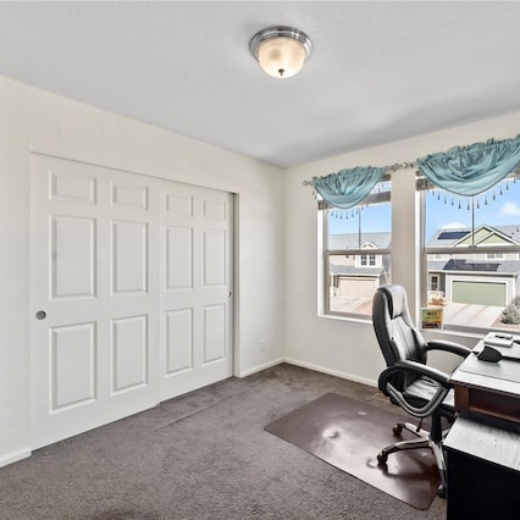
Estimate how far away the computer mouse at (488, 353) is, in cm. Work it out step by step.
Opposite edges: (478, 352), (502, 358)
Actual size ≈ 12.4 cm
Apparent size = √((502 - 478)² + (358 - 352)²) = 25 px
Focal length ≈ 330 px
Distance = focal length · actual size / apparent size = 330 · 12.4 / 25 = 163.7 cm
